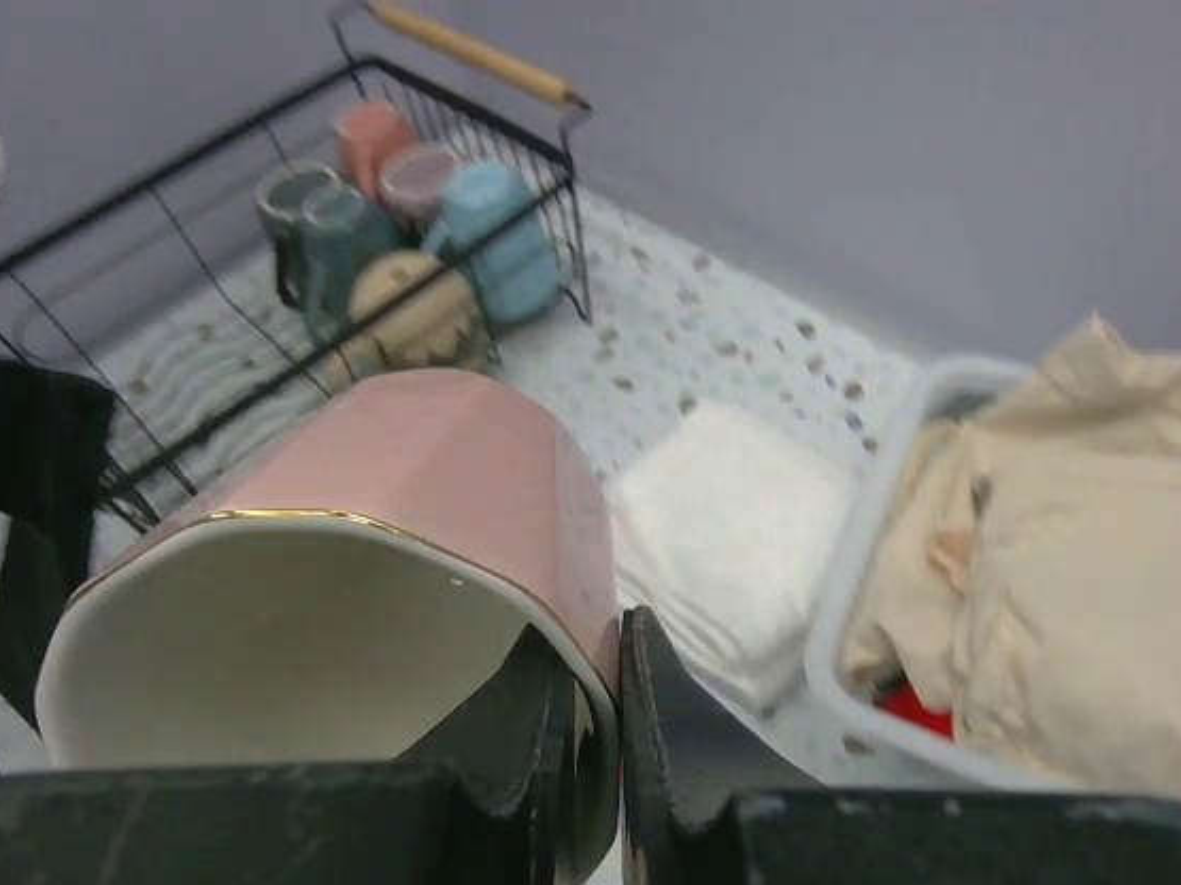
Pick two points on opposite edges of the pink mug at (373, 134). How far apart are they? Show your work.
Actual size ≈ 7.4 cm
Edge pixels: (347, 173), (393, 107)
Size in pixels = sqrt((393 - 347)^2 + (173 - 107)^2) = 80 px
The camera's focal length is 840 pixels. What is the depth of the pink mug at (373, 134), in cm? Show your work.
Depth = focal length * actual size / size in pixels = 840 * 7.4 / 80 = 77.7 cm
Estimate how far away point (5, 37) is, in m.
0.66
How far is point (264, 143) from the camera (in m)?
0.81
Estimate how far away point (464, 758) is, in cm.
8.1
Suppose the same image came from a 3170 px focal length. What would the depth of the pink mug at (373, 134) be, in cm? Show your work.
Depth = focal length * actual size / size in pixels = 3170 * 7.4 / 80 = 293.2 cm
